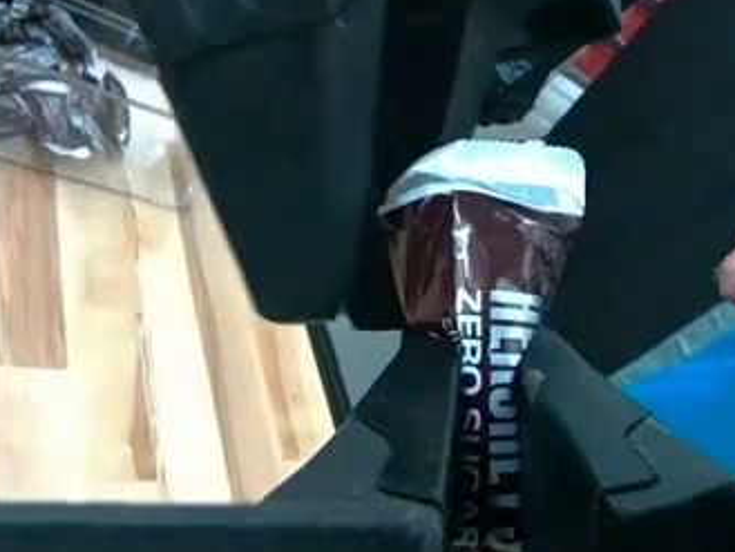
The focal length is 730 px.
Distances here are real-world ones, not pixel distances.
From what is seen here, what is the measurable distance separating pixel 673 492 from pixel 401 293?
4.9 cm

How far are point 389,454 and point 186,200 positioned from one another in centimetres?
50.7

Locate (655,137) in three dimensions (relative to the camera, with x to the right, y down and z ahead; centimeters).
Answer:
(83.3, -40.0, 202.3)

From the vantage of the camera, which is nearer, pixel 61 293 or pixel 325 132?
pixel 325 132

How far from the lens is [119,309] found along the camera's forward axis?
45.1cm

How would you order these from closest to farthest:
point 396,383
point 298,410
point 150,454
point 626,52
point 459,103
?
point 396,383 < point 459,103 < point 150,454 < point 298,410 < point 626,52

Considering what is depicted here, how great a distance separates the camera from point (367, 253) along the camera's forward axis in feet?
0.366

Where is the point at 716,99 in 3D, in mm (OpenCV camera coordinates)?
(961, -486, 1912)

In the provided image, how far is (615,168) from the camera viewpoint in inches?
82.84

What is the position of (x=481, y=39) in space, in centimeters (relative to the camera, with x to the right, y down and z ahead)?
(2.1, -4.3, 12.7)

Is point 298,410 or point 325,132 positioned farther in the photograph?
point 298,410

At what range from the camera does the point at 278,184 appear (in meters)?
0.096

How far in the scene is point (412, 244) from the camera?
101 mm

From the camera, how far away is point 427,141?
0.383 ft

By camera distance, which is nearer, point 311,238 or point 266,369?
point 311,238

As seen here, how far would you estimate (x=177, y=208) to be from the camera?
53.9 centimetres

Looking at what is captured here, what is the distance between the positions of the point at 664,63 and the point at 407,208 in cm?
218.5

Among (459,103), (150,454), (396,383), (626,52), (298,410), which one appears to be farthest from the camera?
(626,52)

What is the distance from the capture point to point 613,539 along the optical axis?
2.22 inches

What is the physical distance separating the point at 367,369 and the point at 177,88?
48.6 cm

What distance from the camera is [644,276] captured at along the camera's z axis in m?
2.019

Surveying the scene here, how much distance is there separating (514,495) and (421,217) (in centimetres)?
3.8
